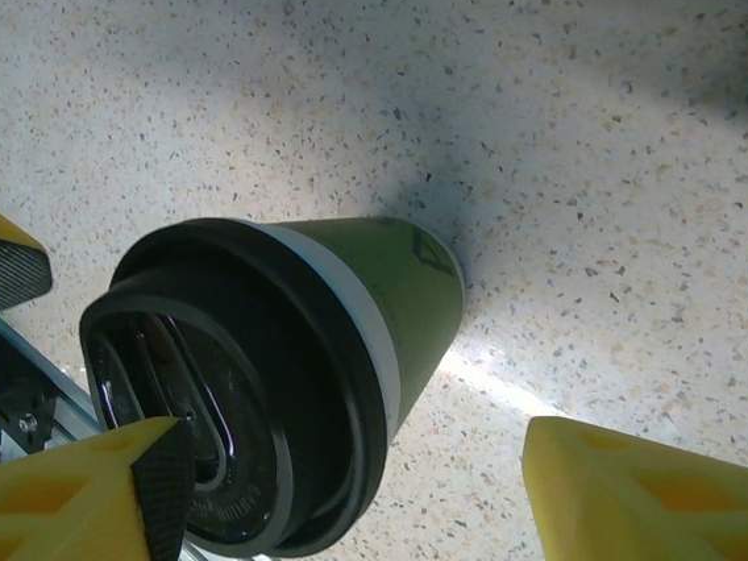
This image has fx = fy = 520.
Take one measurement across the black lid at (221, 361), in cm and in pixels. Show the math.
True size ≈ 8.5 cm
Edges: (134, 245), (347, 529)
Apparent size = √((347 - 134)² + (529 - 245)²) = 355 px
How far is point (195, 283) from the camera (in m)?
0.112
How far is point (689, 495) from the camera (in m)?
0.068
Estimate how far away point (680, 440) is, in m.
0.183
